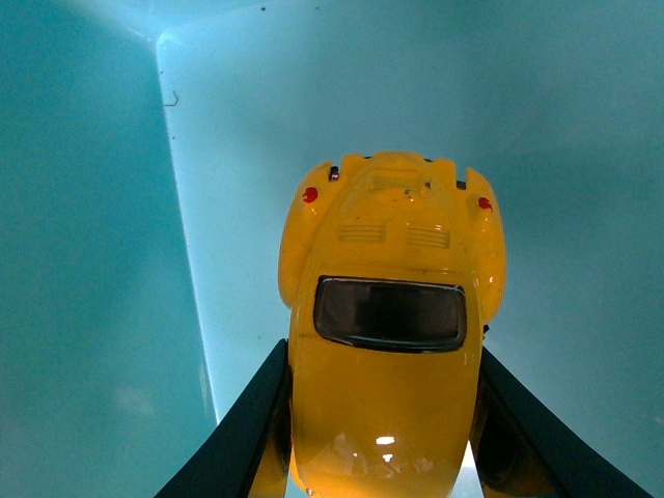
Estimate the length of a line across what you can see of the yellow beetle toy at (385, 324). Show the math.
True size ≈ 3.7 cm
Opposite edges: (291, 324), (486, 324)
Size in the image = 486 − 291 = 195 px
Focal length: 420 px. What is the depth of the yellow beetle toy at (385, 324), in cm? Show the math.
Distance = focal length × true size ÷ size in the image = 420 × 3.7 ÷ 195 = 8.0 cm
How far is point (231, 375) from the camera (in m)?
0.20
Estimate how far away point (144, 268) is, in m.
0.17
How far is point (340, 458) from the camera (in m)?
0.08
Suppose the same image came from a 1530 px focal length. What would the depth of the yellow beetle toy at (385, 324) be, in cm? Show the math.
Distance = focal length × true size ÷ size in the image = 1530 × 3.7 ÷ 195 = 29.0 cm
